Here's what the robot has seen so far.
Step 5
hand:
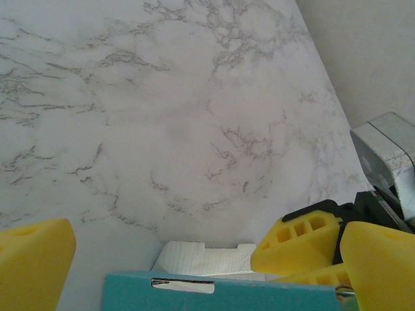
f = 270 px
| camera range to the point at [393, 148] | 12.3 centimeters |
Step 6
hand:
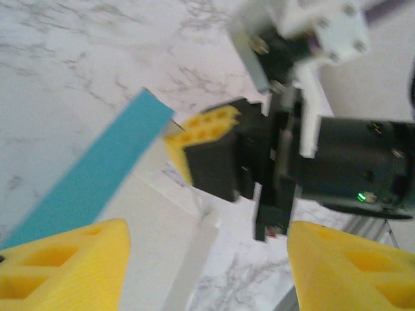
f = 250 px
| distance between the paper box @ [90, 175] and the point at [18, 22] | 22.9 centimeters |
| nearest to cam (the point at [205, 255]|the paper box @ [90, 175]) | the paper box @ [90, 175] |
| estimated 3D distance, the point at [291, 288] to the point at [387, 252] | 37.3 centimeters |
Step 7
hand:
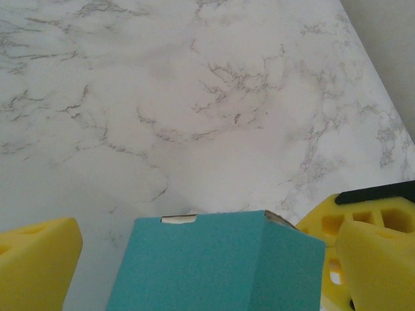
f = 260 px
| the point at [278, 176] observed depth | 28.8 centimeters |
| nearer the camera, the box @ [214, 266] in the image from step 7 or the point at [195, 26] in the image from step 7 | the box @ [214, 266] in the image from step 7 |
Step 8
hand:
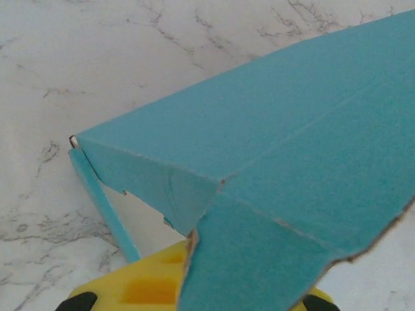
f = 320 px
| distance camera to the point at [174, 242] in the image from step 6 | 29.3 centimeters |
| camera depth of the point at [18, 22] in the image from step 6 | 25.5 centimeters |
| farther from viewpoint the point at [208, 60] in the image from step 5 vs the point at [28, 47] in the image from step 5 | the point at [208, 60] in the image from step 5 |
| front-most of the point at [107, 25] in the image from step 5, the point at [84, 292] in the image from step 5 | the point at [84, 292] in the image from step 5 |
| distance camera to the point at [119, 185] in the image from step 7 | 19.2 centimeters |
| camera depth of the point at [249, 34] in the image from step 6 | 11.0 centimeters |
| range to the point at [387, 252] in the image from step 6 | 6.8 centimeters |
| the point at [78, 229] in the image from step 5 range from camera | 15.4 centimeters |
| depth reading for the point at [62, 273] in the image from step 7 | 8.5 centimeters |
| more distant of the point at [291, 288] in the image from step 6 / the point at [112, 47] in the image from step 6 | the point at [291, 288] in the image from step 6 |
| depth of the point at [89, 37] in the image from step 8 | 21.2 centimeters |
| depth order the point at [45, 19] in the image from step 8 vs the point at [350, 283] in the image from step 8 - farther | the point at [350, 283] in the image from step 8 |
